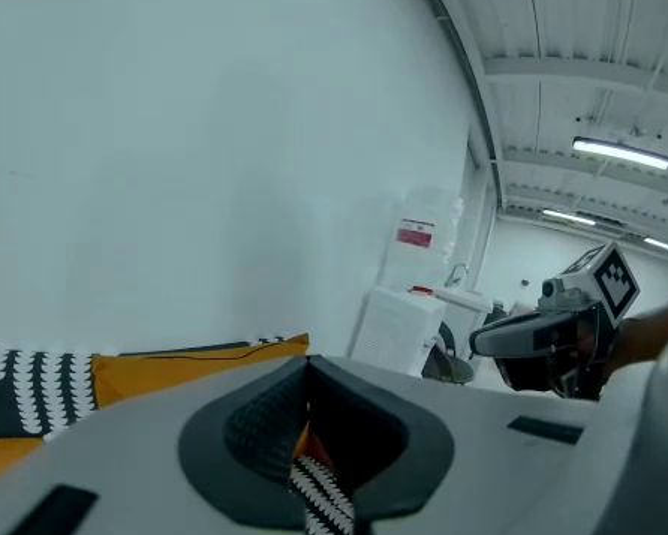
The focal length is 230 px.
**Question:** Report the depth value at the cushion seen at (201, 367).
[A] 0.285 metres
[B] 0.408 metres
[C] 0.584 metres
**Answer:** [B]

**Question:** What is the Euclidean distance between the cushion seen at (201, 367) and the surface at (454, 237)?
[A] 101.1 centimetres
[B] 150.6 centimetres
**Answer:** [A]

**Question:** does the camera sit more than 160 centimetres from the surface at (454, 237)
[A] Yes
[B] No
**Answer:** [B]

